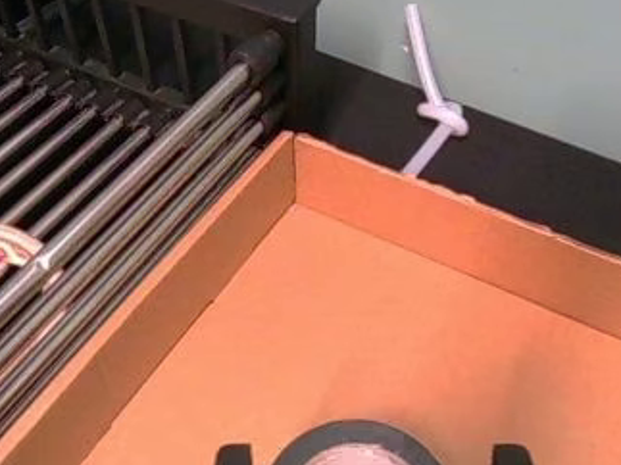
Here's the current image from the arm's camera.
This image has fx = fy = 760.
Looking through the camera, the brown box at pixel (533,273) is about 11.4 inches away.
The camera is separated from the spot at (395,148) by 14.4 inches.
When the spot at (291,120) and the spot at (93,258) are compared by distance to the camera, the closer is the spot at (93,258).
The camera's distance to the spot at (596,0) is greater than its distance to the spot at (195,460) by 2.5 inches.
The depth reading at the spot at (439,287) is 12.1 inches.
